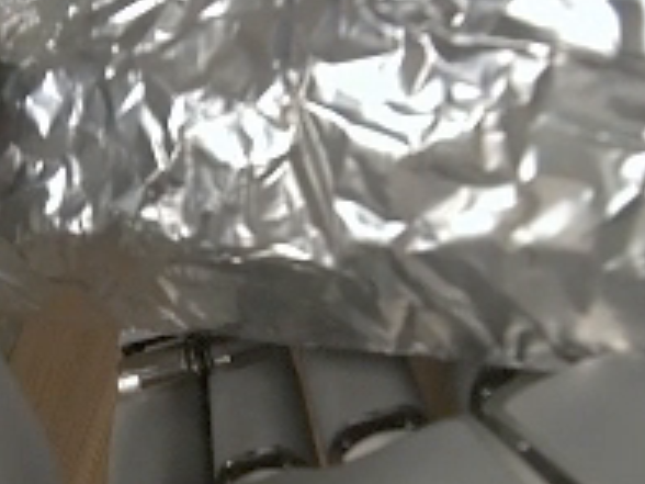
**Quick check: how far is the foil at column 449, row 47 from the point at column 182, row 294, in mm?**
45 mm

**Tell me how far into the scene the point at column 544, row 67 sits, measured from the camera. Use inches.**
3.4 in

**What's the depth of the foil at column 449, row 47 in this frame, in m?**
0.090 m

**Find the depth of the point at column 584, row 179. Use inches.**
3.3 in

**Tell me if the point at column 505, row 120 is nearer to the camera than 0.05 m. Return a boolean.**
False

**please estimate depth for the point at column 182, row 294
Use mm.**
103 mm

